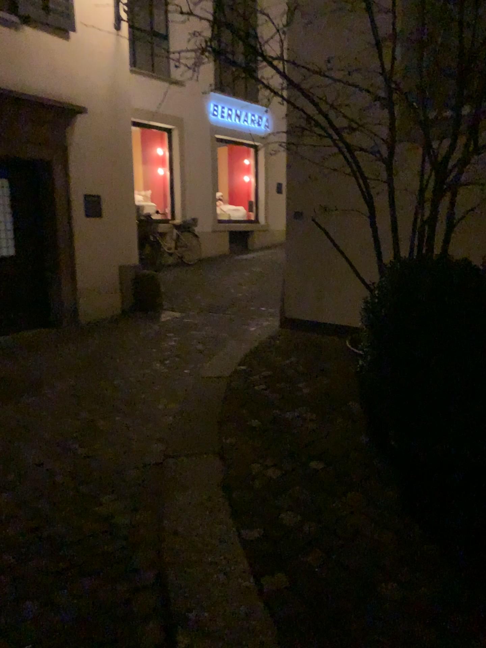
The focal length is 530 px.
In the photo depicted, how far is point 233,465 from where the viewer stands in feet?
8.57

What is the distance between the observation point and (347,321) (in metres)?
4.96

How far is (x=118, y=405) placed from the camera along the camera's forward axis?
3.73 metres

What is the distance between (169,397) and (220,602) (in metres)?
2.18

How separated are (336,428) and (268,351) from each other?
1679 millimetres

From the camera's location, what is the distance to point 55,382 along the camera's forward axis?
169 inches

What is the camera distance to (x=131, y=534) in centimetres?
224

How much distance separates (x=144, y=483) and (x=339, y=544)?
102 cm

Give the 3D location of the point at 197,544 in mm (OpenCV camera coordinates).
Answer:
(-169, 861, 2020)

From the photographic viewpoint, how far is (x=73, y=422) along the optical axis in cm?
344

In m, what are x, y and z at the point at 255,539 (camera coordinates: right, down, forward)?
(0.05, 0.84, 2.02)

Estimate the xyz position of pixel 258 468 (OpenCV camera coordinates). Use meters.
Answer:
(0.08, 0.73, 2.56)

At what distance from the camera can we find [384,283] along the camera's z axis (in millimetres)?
2004

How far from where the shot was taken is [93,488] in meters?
2.62

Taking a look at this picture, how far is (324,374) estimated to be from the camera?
3947mm
